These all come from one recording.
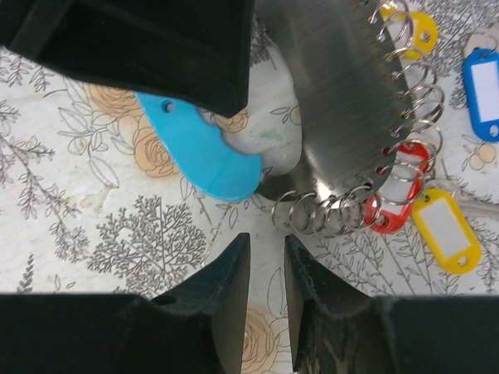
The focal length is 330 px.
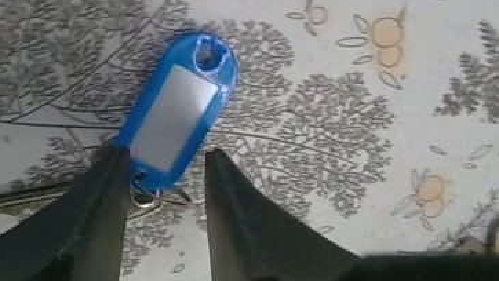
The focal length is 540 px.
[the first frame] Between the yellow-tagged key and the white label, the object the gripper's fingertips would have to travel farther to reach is the white label.
